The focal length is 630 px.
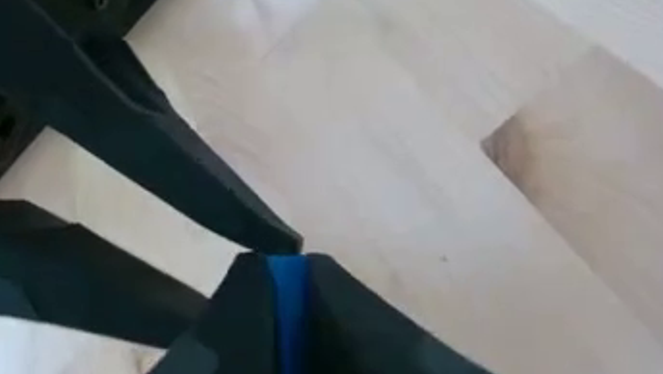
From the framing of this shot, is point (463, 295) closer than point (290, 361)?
No

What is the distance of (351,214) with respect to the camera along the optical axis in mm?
231

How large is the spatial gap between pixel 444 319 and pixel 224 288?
11.8 centimetres

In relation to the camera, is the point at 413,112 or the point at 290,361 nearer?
the point at 290,361

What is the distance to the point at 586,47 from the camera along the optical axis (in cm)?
20.5

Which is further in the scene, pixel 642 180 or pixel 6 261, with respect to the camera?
pixel 642 180

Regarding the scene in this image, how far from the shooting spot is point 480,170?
20.8 cm

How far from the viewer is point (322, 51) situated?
0.277 meters

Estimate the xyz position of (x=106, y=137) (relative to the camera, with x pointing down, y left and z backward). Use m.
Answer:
(-0.009, 0.039, -0.104)

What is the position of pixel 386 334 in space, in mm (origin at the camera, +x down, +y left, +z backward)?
(18, -6, -77)

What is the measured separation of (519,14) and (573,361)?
0.117m

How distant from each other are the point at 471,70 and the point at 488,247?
0.216ft

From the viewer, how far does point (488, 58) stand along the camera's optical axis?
0.737ft

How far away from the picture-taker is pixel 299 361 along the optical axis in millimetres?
93

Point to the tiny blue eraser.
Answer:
[284,330]

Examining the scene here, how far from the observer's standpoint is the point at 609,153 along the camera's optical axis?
187mm

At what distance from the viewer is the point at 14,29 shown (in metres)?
0.099

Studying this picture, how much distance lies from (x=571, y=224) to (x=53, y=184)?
12.21 inches
